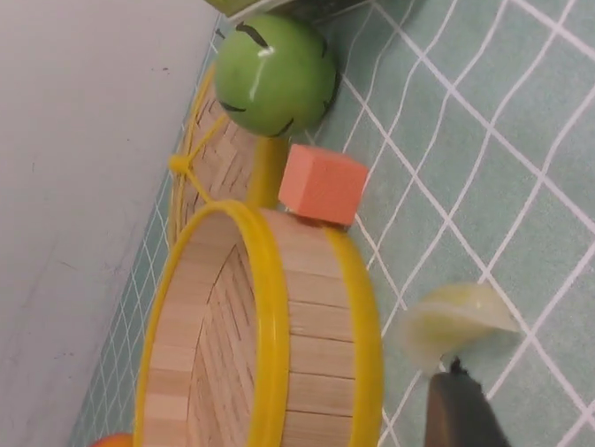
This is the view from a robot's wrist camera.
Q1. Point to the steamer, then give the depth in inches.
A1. x=318, y=364, 15.8 inches

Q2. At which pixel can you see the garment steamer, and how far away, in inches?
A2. Garment steamer not visible

